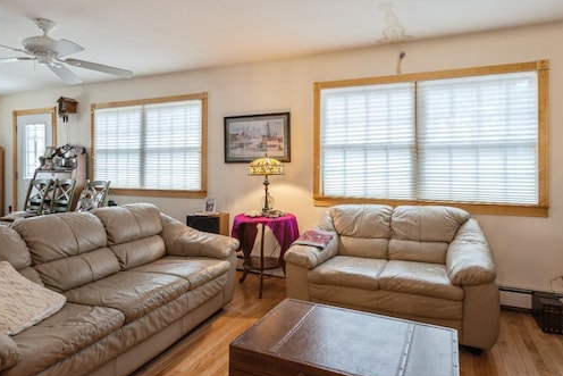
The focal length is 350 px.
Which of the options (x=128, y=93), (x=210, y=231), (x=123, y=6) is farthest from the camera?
(x=128, y=93)

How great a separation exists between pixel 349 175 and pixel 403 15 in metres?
1.56

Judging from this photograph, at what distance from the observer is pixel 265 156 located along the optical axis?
13.6 ft

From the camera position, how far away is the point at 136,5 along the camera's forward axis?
2899mm

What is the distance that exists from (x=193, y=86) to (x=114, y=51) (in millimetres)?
965

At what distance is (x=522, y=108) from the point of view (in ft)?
10.1

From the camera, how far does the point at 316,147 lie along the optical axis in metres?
3.88

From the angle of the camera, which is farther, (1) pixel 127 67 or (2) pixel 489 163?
(1) pixel 127 67

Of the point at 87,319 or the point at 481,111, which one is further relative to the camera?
the point at 481,111

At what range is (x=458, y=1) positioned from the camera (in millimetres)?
2703

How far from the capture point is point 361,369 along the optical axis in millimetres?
1287

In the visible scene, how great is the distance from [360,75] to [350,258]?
1916mm

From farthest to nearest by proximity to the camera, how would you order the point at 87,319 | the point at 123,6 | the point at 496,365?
the point at 123,6
the point at 496,365
the point at 87,319

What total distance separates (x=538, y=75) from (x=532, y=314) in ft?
6.81

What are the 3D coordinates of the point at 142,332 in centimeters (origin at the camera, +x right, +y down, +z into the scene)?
(-82, 85, 207)

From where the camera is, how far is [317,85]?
12.7 feet

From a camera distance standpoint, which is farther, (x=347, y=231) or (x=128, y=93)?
(x=128, y=93)

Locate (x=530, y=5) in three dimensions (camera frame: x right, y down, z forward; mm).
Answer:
(1942, -1419, 2711)

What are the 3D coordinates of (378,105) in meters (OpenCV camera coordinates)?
(1.01, -0.85, 3.63)

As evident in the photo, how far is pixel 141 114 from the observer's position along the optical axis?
196 inches

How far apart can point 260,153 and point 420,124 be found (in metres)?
1.79

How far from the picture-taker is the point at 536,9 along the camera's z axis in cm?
278

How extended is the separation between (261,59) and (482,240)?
299 cm
